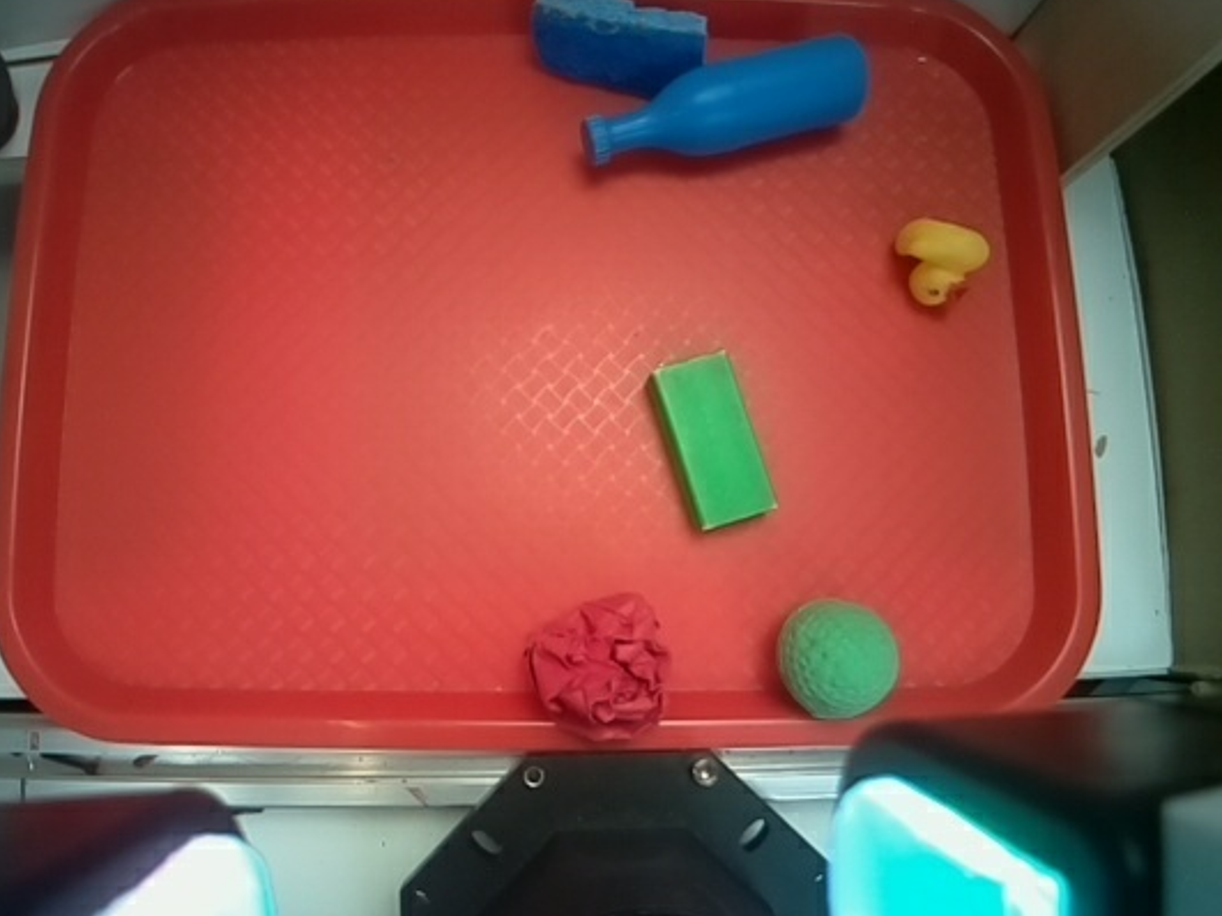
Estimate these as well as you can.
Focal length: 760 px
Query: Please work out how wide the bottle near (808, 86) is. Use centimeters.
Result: 3.2
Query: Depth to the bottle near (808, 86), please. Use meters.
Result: 0.283
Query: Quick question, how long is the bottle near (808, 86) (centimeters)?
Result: 11.5
